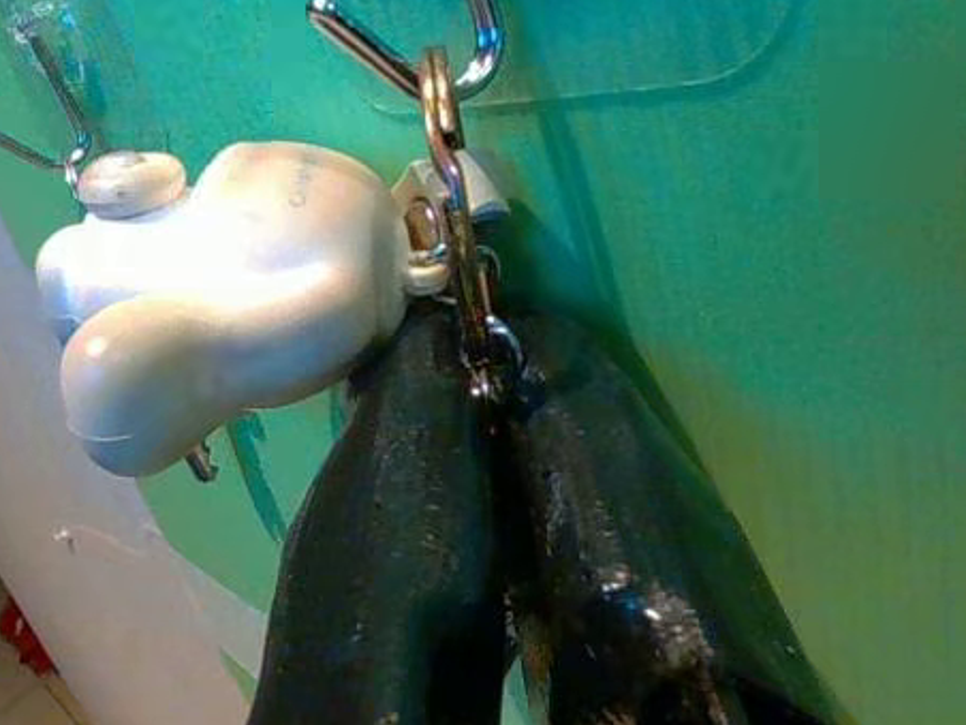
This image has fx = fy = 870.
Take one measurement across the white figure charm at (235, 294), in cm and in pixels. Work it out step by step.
True size: about 3.8 cm
Opposite edges: (57, 332), (406, 259)
Apparent size = sqrt((406 - 57)^2 + (332 - 259)^2) = 357 px
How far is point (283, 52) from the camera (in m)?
0.114
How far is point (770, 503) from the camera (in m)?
0.098
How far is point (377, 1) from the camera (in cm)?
9.9
